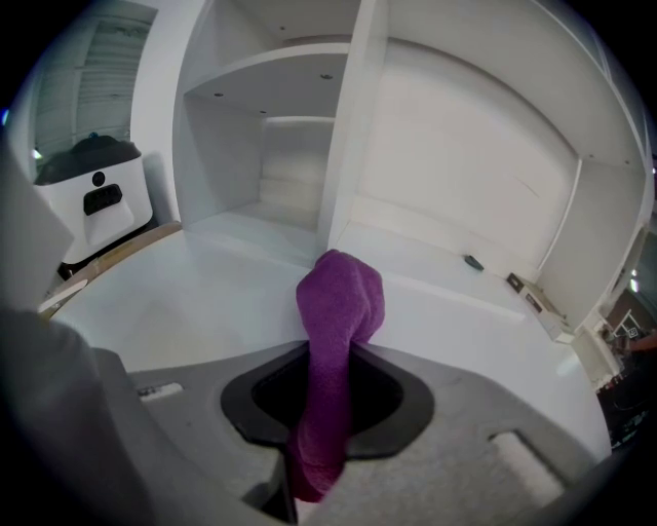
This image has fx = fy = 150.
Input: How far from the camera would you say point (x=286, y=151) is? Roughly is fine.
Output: About 331 mm
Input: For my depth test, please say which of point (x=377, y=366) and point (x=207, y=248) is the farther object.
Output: Point (x=207, y=248)
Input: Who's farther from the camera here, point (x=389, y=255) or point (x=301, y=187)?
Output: Point (x=301, y=187)
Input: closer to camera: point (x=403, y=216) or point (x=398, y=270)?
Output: Point (x=398, y=270)
